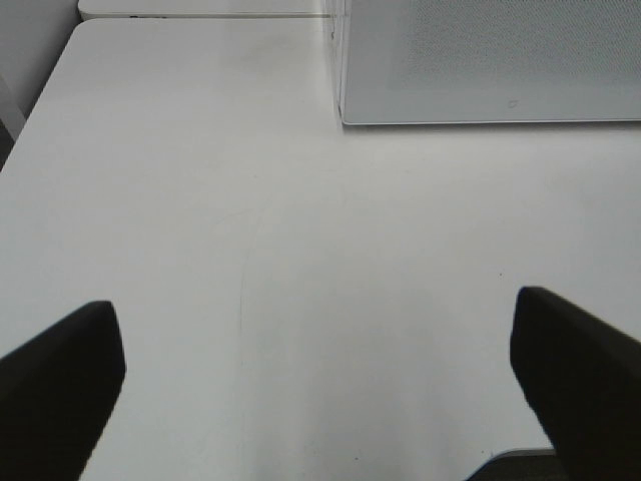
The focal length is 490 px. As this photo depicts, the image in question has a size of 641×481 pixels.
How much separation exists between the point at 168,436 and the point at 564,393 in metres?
0.306

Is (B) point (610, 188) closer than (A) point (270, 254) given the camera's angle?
No

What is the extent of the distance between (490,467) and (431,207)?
8.96 inches

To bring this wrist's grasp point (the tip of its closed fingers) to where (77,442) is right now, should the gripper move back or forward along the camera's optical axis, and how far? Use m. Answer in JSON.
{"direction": "back", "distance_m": 0.020}

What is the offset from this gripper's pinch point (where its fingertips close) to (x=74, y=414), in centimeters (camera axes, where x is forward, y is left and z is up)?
(-2.1, 4.9, -0.7)

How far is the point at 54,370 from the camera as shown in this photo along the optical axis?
0.306 ft

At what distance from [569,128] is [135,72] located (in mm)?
516

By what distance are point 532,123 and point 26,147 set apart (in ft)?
1.803

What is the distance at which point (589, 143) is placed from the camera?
53.6cm

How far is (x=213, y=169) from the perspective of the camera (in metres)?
0.509

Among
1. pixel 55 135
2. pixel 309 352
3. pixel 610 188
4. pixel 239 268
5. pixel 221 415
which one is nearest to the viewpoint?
pixel 221 415

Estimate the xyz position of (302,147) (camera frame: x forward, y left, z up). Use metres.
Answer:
(0.532, 0.017, 0.076)

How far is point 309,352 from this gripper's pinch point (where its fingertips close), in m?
0.270

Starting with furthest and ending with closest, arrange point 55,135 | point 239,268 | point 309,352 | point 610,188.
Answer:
point 55,135
point 610,188
point 239,268
point 309,352

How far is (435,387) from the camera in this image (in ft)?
1.196

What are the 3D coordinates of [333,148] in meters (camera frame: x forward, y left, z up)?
(0.531, -0.015, 0.075)

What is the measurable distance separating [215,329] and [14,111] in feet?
1.260

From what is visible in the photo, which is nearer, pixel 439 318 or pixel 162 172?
pixel 439 318

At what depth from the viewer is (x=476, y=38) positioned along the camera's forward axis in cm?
46.8

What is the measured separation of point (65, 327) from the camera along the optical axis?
0.102 meters

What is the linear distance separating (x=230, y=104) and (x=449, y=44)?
253 mm

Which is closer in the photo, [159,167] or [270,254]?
[270,254]

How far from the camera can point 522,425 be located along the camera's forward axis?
13.72 inches

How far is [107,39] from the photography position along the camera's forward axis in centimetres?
66.7

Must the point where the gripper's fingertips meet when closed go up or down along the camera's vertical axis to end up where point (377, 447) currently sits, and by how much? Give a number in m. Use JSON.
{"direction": "down", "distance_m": 0.123}

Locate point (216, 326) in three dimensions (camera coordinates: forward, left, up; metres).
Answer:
(0.395, 0.081, -0.086)

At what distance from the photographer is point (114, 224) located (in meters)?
0.461
